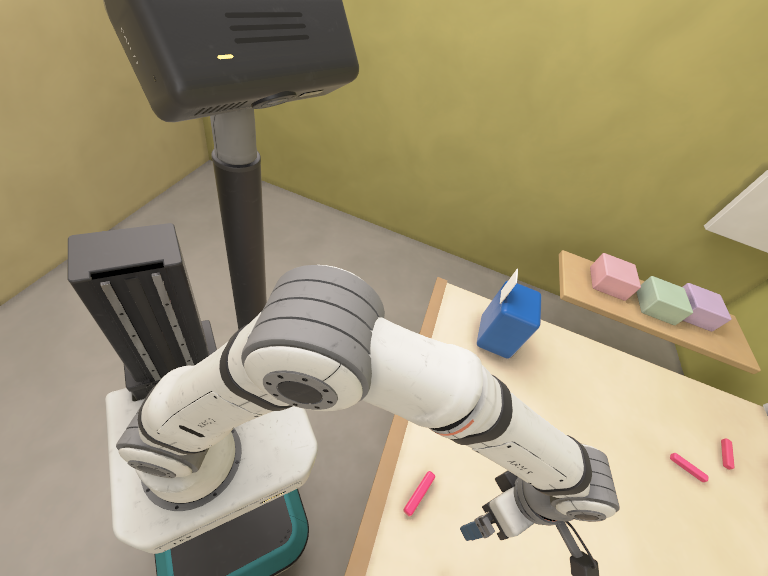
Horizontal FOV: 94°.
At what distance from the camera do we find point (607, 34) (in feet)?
5.180

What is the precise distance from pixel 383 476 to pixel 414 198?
1911mm

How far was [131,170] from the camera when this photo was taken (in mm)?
2120

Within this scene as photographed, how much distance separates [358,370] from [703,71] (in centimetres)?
216.8

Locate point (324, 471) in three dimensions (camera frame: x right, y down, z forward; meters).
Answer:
(-0.256, 0.791, 1.553)

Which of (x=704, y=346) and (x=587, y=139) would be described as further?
(x=587, y=139)

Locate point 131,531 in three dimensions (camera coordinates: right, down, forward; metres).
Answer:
(-0.408, 0.393, 0.582)

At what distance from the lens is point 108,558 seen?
1.236 meters

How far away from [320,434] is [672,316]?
5.645ft

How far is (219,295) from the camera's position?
2.004m

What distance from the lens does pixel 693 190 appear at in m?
1.892

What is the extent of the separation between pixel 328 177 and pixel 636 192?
188.1 cm

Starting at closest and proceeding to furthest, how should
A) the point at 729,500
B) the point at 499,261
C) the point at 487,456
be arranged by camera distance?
the point at 487,456 → the point at 729,500 → the point at 499,261

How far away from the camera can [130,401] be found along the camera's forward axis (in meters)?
0.704

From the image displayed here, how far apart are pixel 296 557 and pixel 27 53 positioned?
7.094 feet

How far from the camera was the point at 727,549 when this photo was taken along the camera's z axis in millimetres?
931

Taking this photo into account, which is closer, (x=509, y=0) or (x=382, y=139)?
(x=509, y=0)

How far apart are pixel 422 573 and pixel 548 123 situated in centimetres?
200.3

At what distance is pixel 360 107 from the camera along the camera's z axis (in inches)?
83.84

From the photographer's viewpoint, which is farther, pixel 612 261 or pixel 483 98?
pixel 483 98

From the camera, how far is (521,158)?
204.8cm

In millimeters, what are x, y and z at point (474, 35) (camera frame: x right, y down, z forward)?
(433, -1209, 1726)

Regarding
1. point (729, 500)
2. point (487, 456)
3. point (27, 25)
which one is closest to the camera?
point (487, 456)
